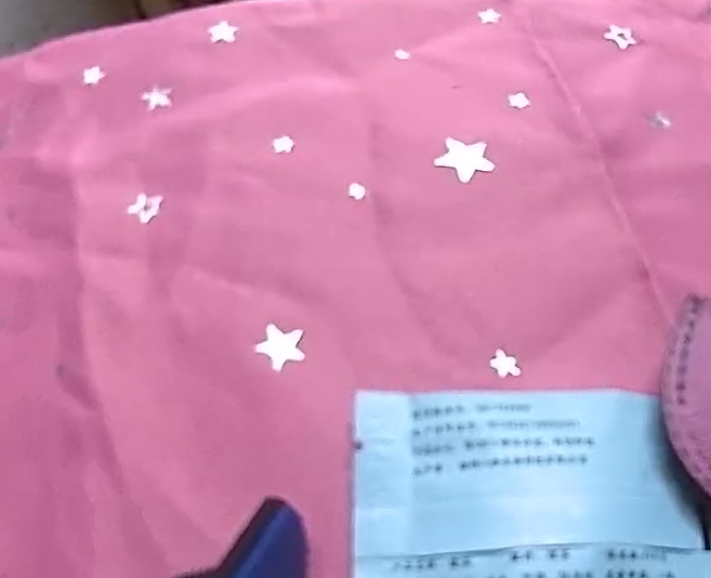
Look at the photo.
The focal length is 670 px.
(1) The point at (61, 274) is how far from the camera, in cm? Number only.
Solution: 16.2
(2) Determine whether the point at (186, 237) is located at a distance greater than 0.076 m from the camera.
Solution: Yes.
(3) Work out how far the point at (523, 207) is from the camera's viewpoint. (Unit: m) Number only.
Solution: 0.163
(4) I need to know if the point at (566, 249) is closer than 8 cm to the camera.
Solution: No.
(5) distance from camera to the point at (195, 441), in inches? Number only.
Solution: 5.3
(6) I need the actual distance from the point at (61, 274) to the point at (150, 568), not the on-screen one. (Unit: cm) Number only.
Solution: 7.9
